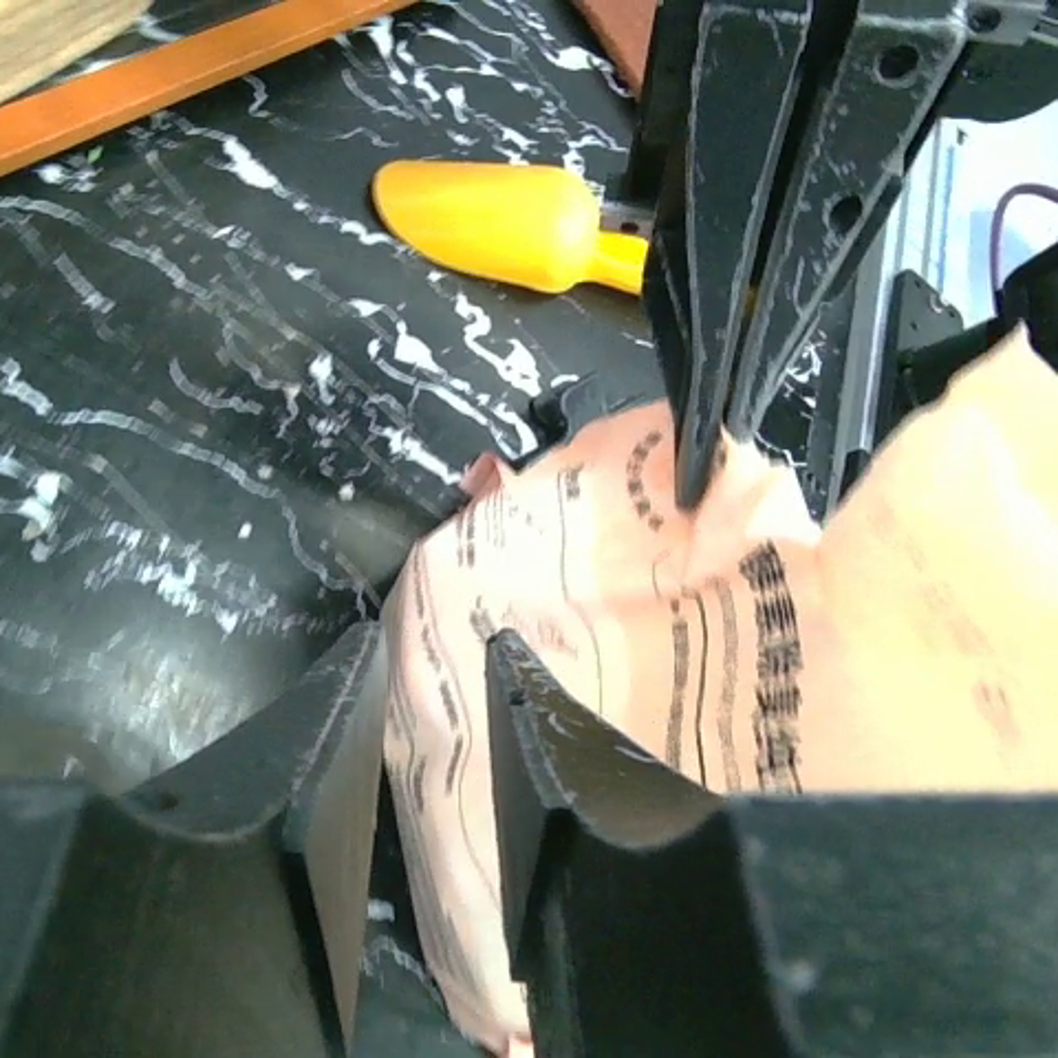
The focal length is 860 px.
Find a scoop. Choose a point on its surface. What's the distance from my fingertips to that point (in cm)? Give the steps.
Where the fingertips would meet: at (432, 648), depth: about 14.9 cm
Scoop: at (516, 225), depth: about 41.5 cm
Forward = object depth - fingertip depth = 41.5 - 14.9 = 26.6 cm
Right of the fingertips: about 3.7 cm
Down from the fingertips: about -17.0 cm
Straight-line distance = sqrt(forward^2 + right^2 + down^2) = sqrt(26.6^2 + 3.7^2 + (-17.0)^2) = 31.8 cm
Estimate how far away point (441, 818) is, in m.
0.273
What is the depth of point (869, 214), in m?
0.197
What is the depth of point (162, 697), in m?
0.315
